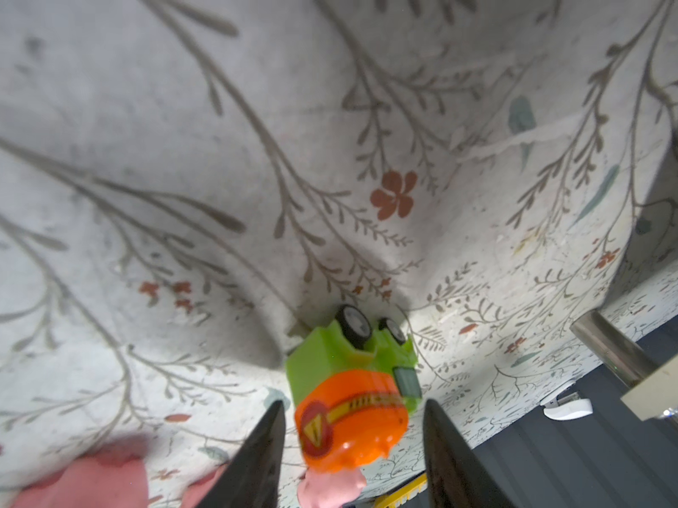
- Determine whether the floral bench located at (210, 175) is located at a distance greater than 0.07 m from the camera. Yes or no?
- no
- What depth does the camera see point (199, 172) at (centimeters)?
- 5.4 cm
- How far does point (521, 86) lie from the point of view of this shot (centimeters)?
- 6.6 cm
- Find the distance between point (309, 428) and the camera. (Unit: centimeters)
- 7.3 cm
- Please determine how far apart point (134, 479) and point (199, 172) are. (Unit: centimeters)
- 10.6 cm
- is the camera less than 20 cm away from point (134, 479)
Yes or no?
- yes
